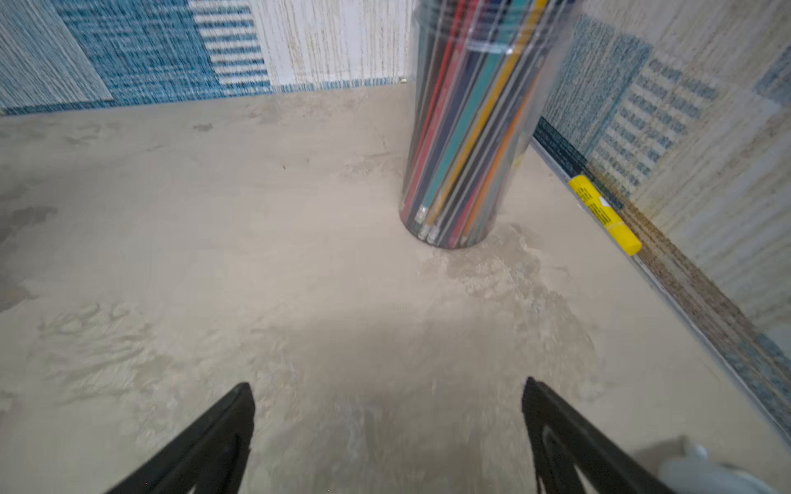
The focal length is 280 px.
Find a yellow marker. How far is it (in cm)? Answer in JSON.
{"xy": [605, 214], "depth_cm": 27.0}
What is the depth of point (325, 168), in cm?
29.4
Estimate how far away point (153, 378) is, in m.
0.170
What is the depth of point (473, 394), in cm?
16.8
